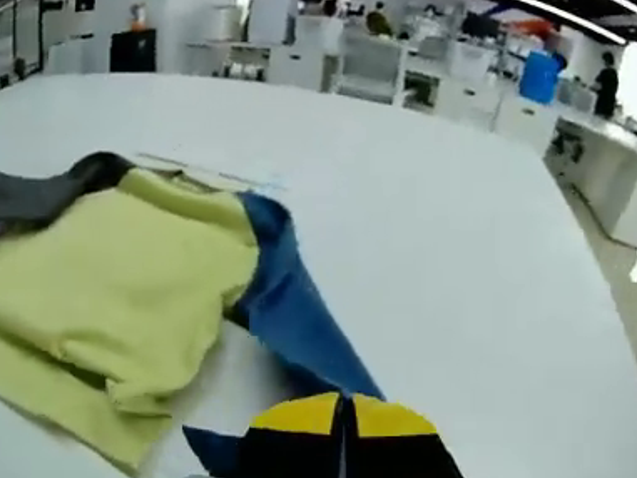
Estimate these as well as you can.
- nearer item, the blue sleeve at <291, 303> vs the surface at <318, 415>: The surface at <318, 415>
- Euclidean the surface at <492, 35>–the blue sleeve at <291, 303>: 639.2 cm
- the surface at <492, 35> camera range: 476.2 cm
- closer to camera (the surface at <186, 12> vs the surface at <193, 294>): The surface at <193, 294>
- which farther the surface at <616, 360> vs the surface at <525, 101>: The surface at <525, 101>
- distance between the surface at <186, 12> and the surface at <525, 101>: 265.1 cm
- the surface at <607, 186> distance from viewpoint: 212.0 cm
